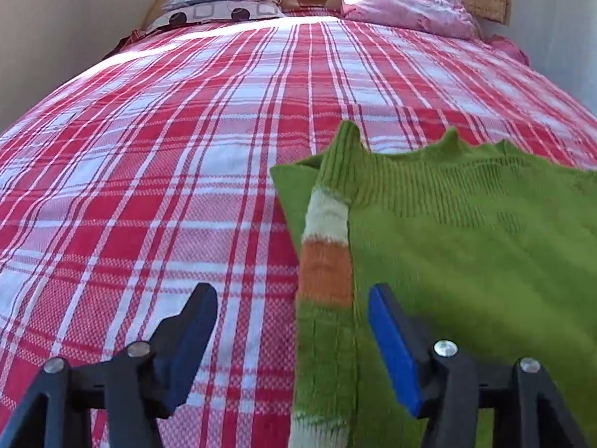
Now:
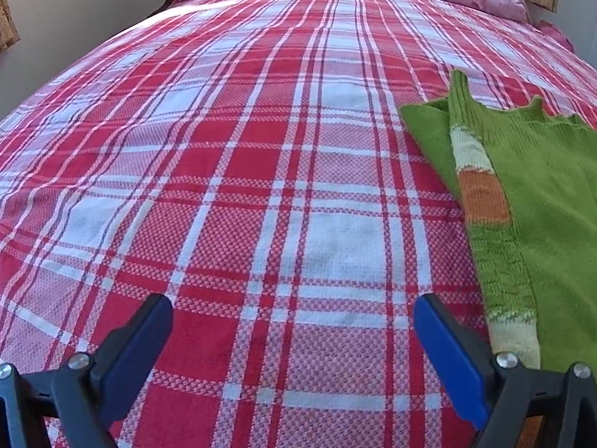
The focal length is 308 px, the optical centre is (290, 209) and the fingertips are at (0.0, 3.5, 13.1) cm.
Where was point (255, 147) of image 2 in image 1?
[129, 225]
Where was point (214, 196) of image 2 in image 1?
[89, 276]
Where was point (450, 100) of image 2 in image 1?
[324, 158]
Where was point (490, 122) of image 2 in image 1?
[373, 177]
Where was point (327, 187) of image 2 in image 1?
[179, 267]
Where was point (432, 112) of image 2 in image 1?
[302, 173]
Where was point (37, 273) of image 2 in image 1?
out of view
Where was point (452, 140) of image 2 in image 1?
[309, 206]
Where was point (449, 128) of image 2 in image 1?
[312, 192]
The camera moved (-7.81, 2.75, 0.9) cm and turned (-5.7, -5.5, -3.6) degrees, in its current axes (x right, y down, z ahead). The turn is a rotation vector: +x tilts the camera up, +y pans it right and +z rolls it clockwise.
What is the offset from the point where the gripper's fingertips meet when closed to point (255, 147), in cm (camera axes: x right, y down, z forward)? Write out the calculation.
Match in image 1: (129, 225)
Lens distortion: too large to triangulate
Estimated depth ≈ 21.8 cm
Right of the camera = (x − centre x) × depth ÷ focal length = (255 − 290) × 21.8 ÷ 308 = -2.5 cm
Down from the camera = (y − centre y) × depth ÷ focal length = (147 − 209) × 21.8 ÷ 308 = -4.4 cm
Offset = (right, down, depth) − fingertips = (-2.5, -4.4, 21.8) − (0.0, 3.5, 13.1) = (-2.5, -7.9, 8.7) cm
Would closing now pinch that exact spot? no
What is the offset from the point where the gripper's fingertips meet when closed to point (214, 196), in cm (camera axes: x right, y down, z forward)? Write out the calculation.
Match in image 1: (89, 276)
Lens distortion: too large to triangulate
Estimated depth ≈ 18.7 cm
Right of the camera = (x − centre x) × depth ÷ focal length = (214 − 290) × 18.7 ÷ 308 = -4.6 cm
Down from the camera = (y − centre y) × depth ÷ focal length = (196 − 209) × 18.7 ÷ 308 = -0.8 cm
Offset = (right, down, depth) − fingertips = (-4.6, -0.8, 18.7) − (0.0, 3.5, 13.1) = (-4.6, -4.3, 5.6) cm
Would closing now pinch that exact spot? no
